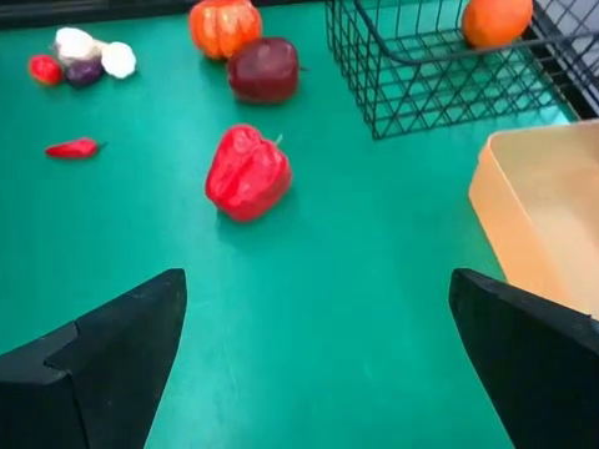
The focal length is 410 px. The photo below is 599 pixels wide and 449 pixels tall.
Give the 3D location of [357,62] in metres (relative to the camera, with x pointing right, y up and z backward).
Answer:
(0.070, 0.195, -0.488)

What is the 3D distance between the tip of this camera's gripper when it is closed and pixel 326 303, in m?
0.234

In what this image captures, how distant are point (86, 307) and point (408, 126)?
1.172ft

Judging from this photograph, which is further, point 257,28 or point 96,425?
point 257,28

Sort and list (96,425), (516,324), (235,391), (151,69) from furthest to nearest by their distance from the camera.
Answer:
(151,69) → (235,391) → (516,324) → (96,425)

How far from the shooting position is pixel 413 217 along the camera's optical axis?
0.383 m

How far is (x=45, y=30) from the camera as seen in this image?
50.7 centimetres

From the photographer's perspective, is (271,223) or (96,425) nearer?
(96,425)

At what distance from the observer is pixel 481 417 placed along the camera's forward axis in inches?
11.77

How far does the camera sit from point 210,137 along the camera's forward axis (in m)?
0.424

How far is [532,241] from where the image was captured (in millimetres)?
304

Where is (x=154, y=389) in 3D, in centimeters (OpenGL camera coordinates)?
(-3.1, -3.5, -8.6)

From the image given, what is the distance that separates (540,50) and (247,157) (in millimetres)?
409

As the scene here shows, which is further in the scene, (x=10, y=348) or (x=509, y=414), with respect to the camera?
(x=10, y=348)

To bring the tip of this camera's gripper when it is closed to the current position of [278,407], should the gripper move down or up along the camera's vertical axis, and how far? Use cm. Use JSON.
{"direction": "down", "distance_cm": 11.6}

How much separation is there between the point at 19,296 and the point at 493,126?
0.490 meters

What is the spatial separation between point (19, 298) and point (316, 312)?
0.811 ft

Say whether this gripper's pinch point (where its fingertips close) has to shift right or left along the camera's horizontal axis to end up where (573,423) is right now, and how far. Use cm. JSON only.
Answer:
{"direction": "right", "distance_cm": 4.0}

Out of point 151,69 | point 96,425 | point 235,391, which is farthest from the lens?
point 151,69

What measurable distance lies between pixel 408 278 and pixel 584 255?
0.165 m

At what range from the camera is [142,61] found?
18.99 inches

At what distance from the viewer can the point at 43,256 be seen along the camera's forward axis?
1.148ft

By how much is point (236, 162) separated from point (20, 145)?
25.0cm

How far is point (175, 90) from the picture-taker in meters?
0.458

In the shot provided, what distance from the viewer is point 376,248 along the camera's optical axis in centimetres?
36.6

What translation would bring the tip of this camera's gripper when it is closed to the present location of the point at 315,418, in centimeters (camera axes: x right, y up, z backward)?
(0.3, -12.3, -18.5)

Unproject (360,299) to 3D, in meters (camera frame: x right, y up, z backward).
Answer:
(0.050, -0.063, -0.341)
